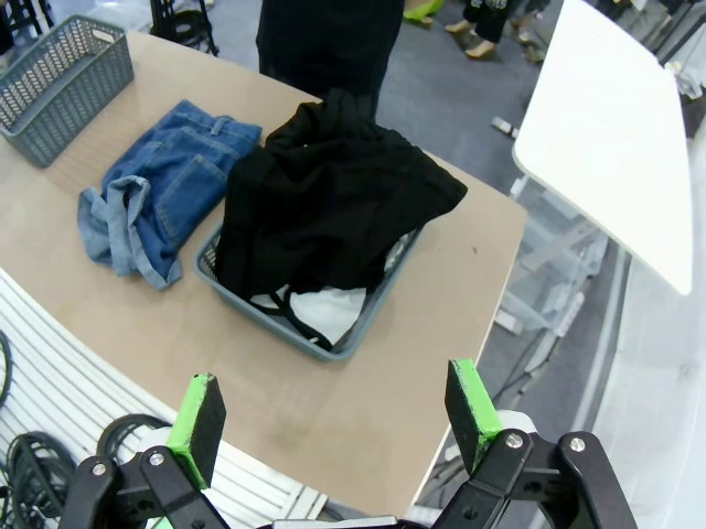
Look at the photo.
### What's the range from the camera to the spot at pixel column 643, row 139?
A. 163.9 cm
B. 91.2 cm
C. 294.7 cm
B.

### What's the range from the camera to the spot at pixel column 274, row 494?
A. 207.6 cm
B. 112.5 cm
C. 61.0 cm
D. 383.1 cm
C.

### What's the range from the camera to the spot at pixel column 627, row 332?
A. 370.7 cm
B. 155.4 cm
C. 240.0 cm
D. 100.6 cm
B.

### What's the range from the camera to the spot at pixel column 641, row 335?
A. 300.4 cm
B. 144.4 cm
B.

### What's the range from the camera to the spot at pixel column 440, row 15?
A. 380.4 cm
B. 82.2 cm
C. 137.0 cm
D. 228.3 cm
D.

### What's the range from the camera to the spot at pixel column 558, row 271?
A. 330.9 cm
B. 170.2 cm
B.

